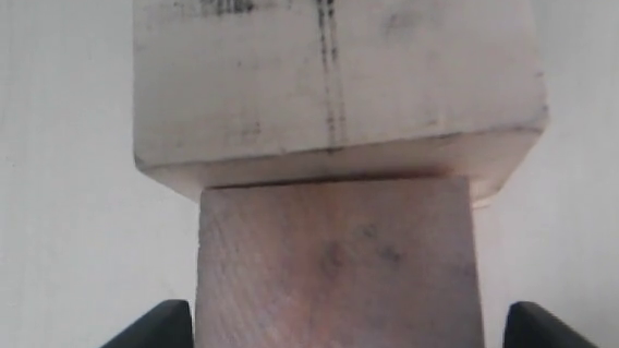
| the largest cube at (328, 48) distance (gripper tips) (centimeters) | 6 |
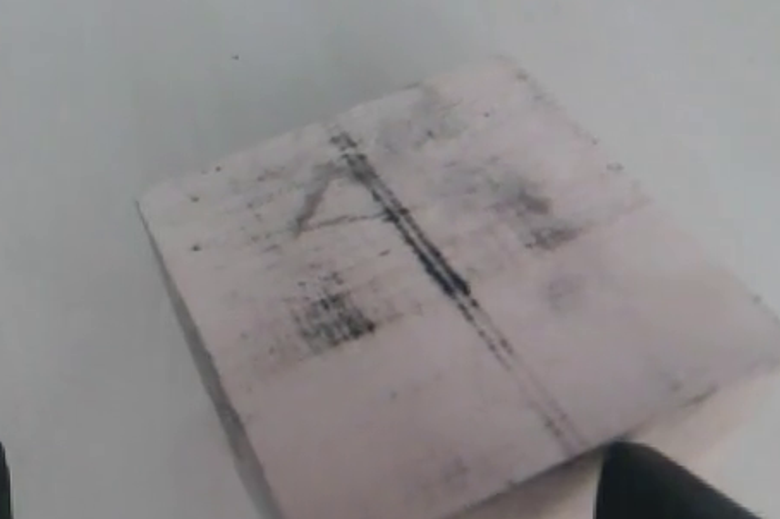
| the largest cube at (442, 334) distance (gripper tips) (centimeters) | 3 |
